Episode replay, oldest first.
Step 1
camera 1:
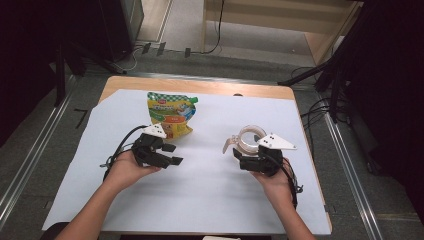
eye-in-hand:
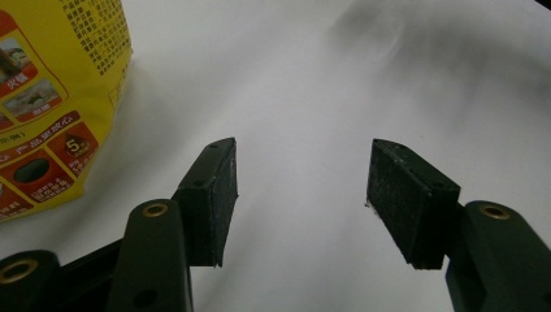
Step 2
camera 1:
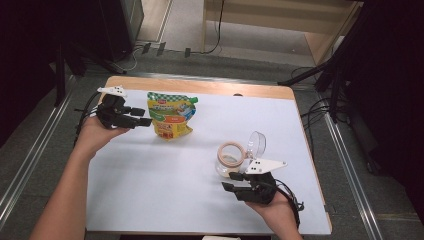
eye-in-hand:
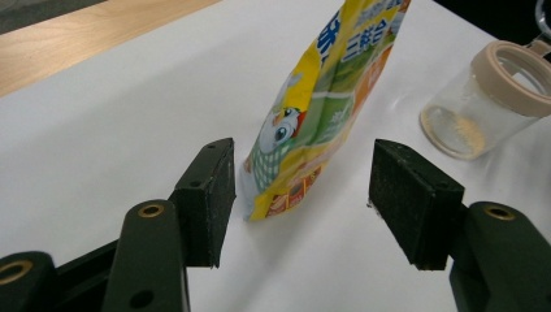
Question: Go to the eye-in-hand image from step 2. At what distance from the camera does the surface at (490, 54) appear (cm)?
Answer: 24.5 cm or so.

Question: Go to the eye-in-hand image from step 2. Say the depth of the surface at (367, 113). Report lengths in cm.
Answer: Roughly 30.5 cm.

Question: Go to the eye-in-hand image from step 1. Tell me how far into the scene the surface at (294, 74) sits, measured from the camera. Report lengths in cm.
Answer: Maybe 21.7 cm.

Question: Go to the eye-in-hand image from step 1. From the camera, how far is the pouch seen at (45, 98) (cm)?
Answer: Maybe 9.8 cm.

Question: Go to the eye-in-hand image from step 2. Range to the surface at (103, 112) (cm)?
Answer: Close to 22.7 cm.

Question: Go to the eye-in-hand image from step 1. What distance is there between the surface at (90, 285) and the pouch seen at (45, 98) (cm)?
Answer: Roughly 7.2 cm in a straight line.

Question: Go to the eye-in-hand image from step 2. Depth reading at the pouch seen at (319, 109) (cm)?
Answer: The camera is 14.7 cm from the pouch seen at (319, 109).

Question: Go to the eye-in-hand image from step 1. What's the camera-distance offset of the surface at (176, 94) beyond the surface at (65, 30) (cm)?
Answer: About 9.0 cm further away.

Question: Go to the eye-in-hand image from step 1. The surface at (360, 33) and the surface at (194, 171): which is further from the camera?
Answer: The surface at (360, 33), by depth.

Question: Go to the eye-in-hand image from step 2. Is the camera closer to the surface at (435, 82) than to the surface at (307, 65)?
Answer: No

